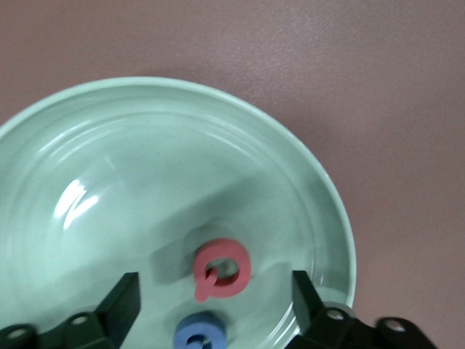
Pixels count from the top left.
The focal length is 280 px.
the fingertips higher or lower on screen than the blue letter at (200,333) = Higher.
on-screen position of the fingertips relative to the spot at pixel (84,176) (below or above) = Below.
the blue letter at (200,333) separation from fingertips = 3.4 cm.
